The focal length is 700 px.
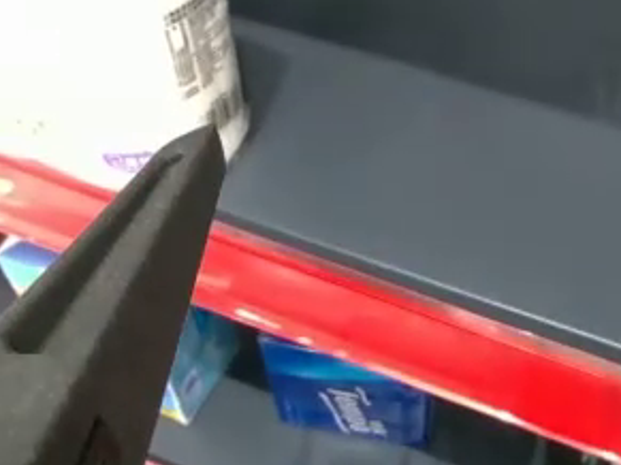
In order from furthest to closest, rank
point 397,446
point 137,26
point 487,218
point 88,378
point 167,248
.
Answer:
point 397,446 > point 487,218 > point 137,26 > point 167,248 > point 88,378

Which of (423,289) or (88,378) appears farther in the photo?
(423,289)

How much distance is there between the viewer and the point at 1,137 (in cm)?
34.4

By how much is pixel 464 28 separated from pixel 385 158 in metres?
0.12

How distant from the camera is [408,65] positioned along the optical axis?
39.5 cm

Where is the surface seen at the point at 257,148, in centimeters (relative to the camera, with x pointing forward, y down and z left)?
(36.2, -4.3, 2.6)

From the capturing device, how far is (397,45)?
40.7 centimetres

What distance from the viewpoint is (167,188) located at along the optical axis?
0.11 m

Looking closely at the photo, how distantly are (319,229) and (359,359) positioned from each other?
6.1 centimetres

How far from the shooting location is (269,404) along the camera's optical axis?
2.411 ft

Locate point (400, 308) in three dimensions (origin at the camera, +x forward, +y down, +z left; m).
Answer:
(0.296, 0.031, -0.038)

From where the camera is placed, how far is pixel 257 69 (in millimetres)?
401

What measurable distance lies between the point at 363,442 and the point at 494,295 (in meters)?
0.44

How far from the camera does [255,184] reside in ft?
1.13

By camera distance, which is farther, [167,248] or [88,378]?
[167,248]

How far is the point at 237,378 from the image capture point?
756 mm

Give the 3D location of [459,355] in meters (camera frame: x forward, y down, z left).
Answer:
(0.295, 0.052, -0.063)

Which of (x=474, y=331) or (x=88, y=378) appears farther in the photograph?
(x=474, y=331)

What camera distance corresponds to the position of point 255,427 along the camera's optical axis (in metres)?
0.72

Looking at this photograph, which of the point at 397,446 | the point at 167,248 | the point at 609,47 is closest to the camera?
the point at 167,248

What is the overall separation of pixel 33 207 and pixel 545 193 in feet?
0.80

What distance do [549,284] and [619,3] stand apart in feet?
0.78

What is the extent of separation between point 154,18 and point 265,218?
0.10 metres
